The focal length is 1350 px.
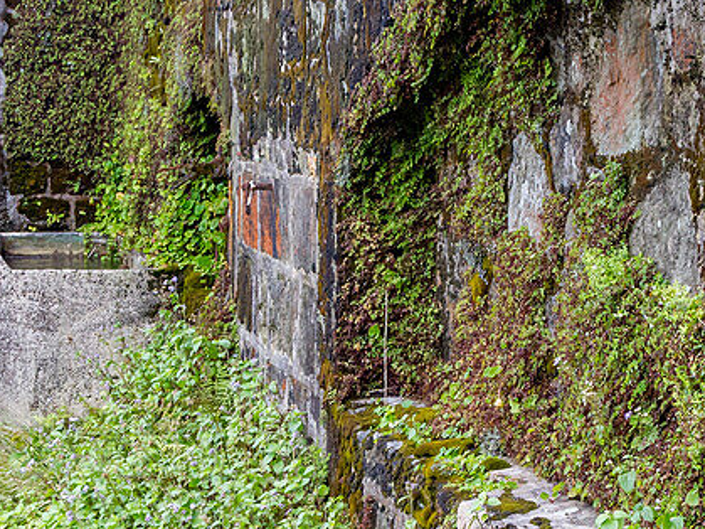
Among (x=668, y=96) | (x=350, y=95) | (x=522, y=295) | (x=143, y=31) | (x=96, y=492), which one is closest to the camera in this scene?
(x=668, y=96)

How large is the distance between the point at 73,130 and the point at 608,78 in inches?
251

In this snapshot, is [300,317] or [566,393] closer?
[566,393]

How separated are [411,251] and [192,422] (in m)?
1.61

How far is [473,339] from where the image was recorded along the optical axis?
11.5 feet

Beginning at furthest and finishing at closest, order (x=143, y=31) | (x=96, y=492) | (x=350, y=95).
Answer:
1. (x=143, y=31)
2. (x=96, y=492)
3. (x=350, y=95)

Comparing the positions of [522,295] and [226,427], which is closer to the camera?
[522,295]

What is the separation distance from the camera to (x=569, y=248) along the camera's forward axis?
9.73ft

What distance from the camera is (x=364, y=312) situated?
152 inches

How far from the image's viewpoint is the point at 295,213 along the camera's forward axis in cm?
443

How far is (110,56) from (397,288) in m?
5.36

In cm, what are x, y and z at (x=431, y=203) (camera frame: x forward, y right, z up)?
(385, 23, 18)

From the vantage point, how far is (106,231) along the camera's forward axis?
8.47m

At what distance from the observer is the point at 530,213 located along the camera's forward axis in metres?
3.24

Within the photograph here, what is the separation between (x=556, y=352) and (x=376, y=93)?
0.95 metres

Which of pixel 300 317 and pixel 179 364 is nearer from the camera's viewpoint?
pixel 300 317

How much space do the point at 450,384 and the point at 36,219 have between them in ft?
18.4

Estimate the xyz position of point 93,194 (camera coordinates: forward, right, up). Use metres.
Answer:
(8.83, -1.66, 0.45)

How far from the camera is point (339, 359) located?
3890mm

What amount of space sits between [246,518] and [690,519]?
1.97 m

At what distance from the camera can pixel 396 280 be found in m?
3.84

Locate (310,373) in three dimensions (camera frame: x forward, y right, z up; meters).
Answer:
(4.19, -0.13, -0.34)

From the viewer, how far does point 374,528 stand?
350 centimetres
